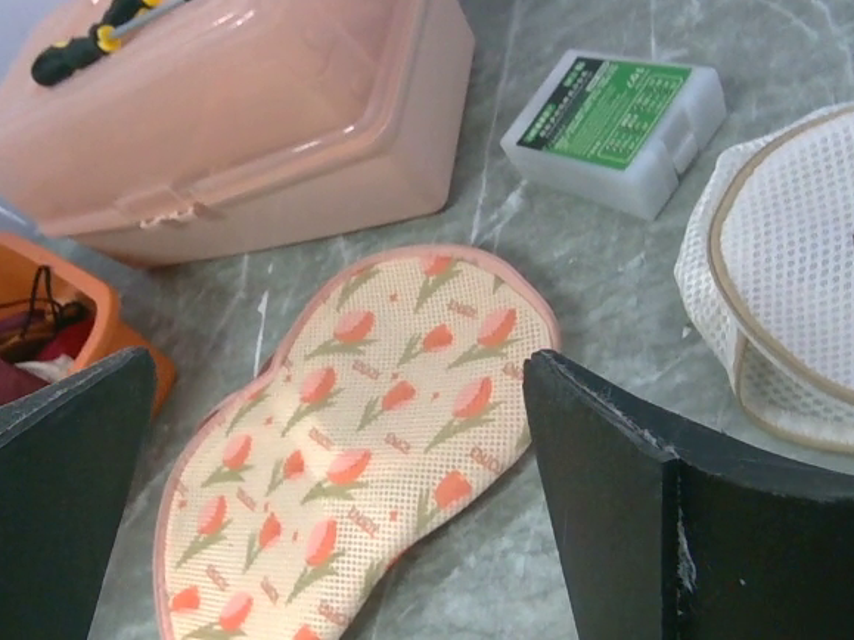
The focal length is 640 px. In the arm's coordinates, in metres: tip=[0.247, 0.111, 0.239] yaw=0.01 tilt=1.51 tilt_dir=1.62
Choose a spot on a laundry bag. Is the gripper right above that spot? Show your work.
Laundry bag: at (826, 272)
Going straight down, the gripper lands at: (636, 559)
Error right in the picture ≈ 0.118 m
Error up in the picture ≈ 0.099 m
Picture right, in the arm's axes = (cos(yaw), sin(yaw)) = (cos(0.01), sin(0.01)) = (1.000, 0.010)
Picture up, in the arm's axes = (-sin(yaw), cos(yaw)) = (-0.010, 1.000)
Move = error right × picture right + error up × picture up = 0.118 × (1.000, 0.010) + 0.099 × (-0.010, 1.000) = (0.117, 0.100) m
Goal = tip + move = (0.247, 0.111) + (0.117, 0.100) = (0.364, 0.211) m
Length of the move = √(0.117² + 0.100²) = 0.154 m
Lined up (within 0.02 m)? 0.154 ≥ 0.02, so no
